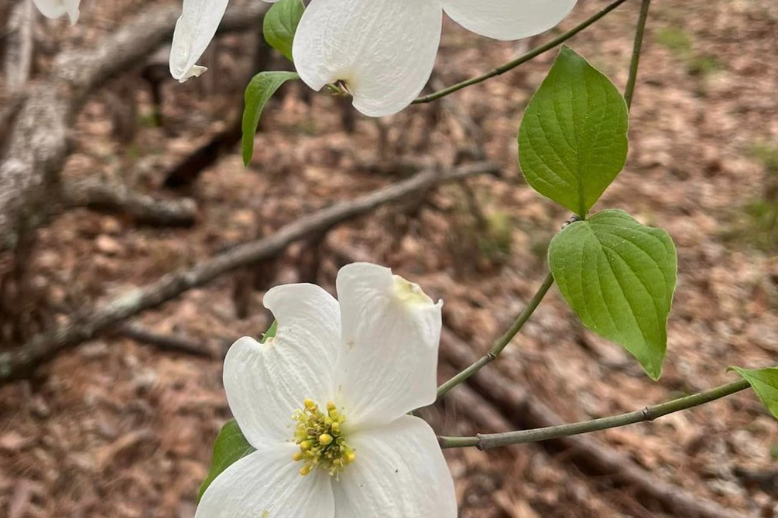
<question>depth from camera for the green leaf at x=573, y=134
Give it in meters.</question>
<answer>0.320 m.</answer>
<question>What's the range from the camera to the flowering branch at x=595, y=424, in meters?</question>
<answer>0.310 m.</answer>
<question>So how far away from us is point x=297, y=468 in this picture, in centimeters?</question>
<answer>31.9 cm.</answer>
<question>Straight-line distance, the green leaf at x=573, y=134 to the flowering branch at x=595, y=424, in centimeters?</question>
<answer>8.2 cm.</answer>
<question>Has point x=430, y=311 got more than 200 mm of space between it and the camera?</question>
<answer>Yep.</answer>
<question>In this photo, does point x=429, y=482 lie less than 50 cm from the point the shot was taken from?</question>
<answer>Yep.</answer>
